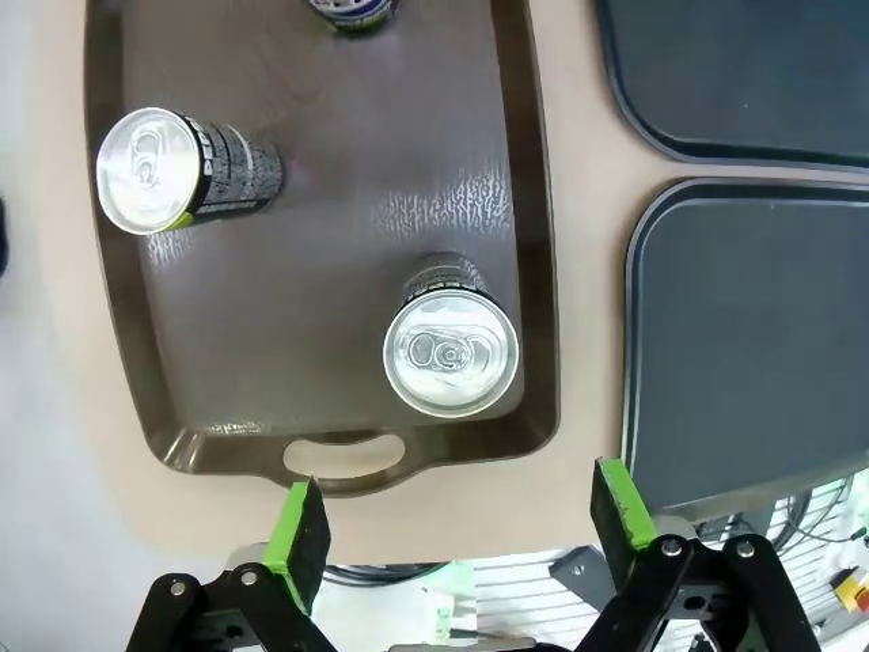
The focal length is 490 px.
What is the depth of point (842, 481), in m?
0.535
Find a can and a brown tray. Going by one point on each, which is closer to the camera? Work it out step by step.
Can: pixel (451, 345), depth ≈ 18.5 cm
Brown tray: pixel (251, 319), depth ≈ 30.5 cm
Depths: 18.5 < 30.5
Closer to the camera: can
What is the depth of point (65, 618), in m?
0.463
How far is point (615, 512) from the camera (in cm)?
10.9
